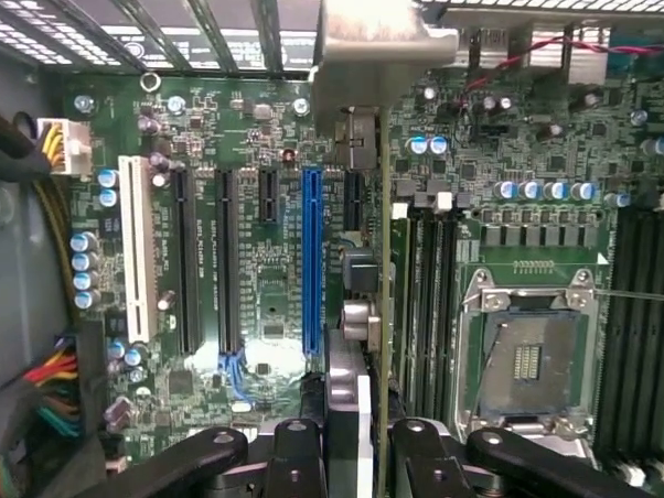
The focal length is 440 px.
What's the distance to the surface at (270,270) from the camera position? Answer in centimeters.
~21.5 centimeters
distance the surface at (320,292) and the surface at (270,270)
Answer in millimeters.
~27 millimeters
